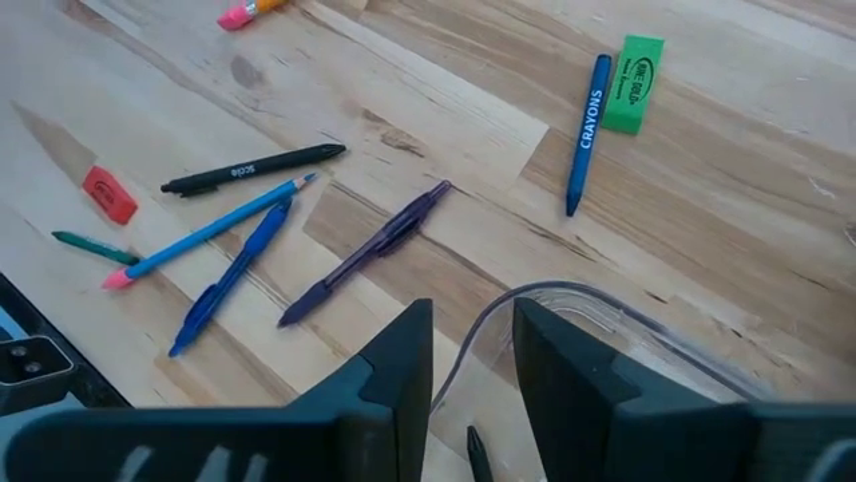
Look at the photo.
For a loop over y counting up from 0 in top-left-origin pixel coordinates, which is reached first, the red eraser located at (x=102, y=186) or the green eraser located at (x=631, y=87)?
the green eraser
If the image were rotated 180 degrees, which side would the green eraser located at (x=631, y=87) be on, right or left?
left
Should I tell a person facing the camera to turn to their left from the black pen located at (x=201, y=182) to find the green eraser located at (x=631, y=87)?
yes
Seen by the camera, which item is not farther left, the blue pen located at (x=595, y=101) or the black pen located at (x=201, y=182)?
the blue pen
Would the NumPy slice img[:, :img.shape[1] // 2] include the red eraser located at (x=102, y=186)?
yes
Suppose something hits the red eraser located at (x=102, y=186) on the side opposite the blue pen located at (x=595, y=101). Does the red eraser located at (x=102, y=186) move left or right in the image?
right
